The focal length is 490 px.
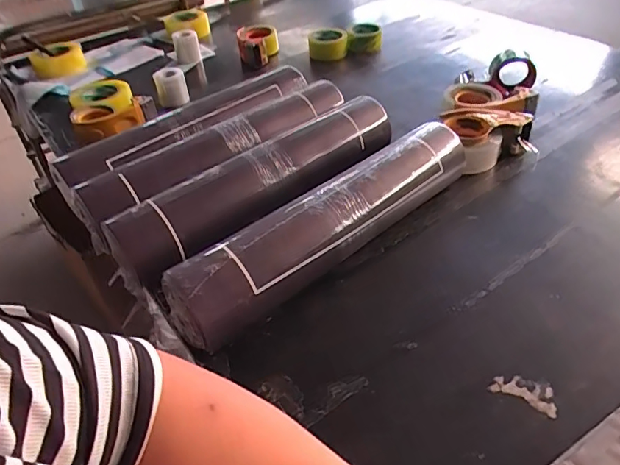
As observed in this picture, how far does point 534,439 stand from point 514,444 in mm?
21

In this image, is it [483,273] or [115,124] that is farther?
[115,124]

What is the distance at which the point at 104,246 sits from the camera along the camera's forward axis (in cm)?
69.6

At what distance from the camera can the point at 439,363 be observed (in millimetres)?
560

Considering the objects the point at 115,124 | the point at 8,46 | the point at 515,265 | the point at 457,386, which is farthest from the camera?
the point at 8,46

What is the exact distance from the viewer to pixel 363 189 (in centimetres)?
67.0

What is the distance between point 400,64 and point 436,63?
8.4 centimetres

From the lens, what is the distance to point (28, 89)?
125.9 cm

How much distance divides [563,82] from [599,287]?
63.8 centimetres

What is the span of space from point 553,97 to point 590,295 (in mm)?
545

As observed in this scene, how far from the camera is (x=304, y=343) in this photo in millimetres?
584

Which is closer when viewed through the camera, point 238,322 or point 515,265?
point 238,322

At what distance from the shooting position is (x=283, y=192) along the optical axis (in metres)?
0.76

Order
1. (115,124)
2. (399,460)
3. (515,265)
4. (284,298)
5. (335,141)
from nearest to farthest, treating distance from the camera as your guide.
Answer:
(399,460), (284,298), (515,265), (335,141), (115,124)

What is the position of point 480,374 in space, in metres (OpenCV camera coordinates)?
(0.189, 0.157, 0.542)

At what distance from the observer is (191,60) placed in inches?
48.66

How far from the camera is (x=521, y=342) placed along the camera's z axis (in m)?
0.57

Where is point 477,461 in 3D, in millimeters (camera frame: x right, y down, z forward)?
(163, 222, 475)

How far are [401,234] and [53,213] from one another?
104.6 centimetres

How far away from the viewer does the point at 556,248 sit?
26.96 inches

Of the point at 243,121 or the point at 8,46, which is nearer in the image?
the point at 243,121

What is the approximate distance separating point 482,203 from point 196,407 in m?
0.60

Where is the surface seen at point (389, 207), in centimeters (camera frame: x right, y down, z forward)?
(11.2, -3.6, 68.8)
